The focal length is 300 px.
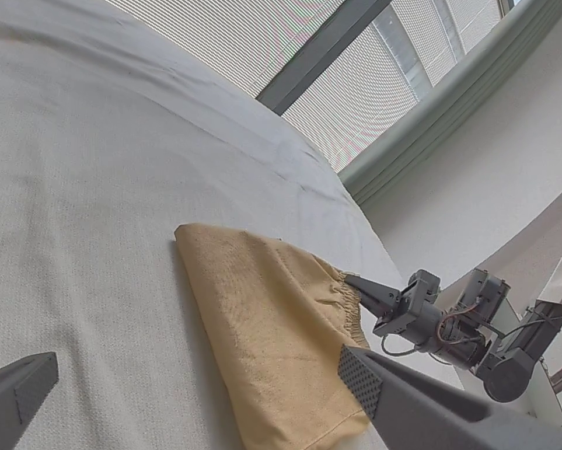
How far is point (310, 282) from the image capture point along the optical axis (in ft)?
1.173

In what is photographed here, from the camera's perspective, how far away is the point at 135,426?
0.529ft

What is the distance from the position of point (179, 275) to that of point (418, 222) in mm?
2023

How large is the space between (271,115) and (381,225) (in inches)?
48.11

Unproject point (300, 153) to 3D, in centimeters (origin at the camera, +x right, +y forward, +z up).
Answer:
(8.2, 117.7, 27.6)

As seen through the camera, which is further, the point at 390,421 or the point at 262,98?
the point at 262,98

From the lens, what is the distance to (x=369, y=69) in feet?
4.920

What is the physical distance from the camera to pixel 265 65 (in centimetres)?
135.8

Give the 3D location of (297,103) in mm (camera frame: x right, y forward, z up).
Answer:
(101, 1485, 606)

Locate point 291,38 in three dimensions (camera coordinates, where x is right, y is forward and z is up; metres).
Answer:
(0.090, 1.305, 0.872)

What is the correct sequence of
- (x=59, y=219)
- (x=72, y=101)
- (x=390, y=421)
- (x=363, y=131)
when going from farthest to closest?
(x=363, y=131)
(x=72, y=101)
(x=59, y=219)
(x=390, y=421)

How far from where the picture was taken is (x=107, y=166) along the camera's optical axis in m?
0.281

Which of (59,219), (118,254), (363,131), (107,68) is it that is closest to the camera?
(59,219)

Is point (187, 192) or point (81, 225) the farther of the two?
point (187, 192)

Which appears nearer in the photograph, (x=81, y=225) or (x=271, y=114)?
(x=81, y=225)

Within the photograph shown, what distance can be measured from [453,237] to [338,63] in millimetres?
1271

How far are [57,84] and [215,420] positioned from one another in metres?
0.410

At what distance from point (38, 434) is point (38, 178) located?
20.1 cm

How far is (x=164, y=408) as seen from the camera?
188mm

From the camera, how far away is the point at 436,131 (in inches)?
74.13

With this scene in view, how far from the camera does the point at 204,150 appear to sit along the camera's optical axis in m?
0.493

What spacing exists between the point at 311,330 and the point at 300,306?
0.081 ft

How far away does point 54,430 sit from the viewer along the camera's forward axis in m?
0.120
